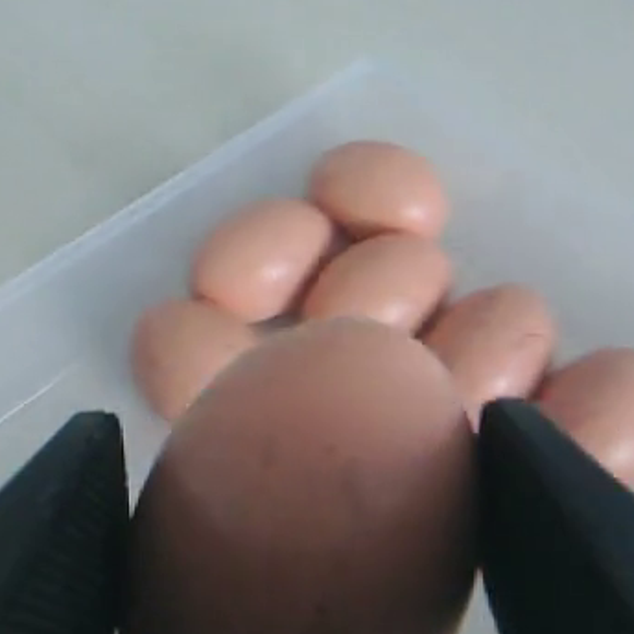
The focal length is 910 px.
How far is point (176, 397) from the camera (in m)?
0.294
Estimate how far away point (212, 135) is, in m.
0.417
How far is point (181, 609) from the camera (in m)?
0.096
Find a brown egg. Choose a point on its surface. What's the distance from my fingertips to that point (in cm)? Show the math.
Where the fingertips would meet: at (298, 475), depth ~ 12.0 cm
Brown egg: at (303, 551), depth ~ 9.3 cm
Forward = object depth - fingertip depth = 9.3 - 12.0 = -2.7 cm
Right of the fingertips ~ 0.0 cm
Down from the fingertips ~ 0.0 cm
Distance = sqrt(forward**2 + right**2 + down**2) = sqrt((-2.7)**2 + 0.0**2 + 0.0**2) = 2.7 cm
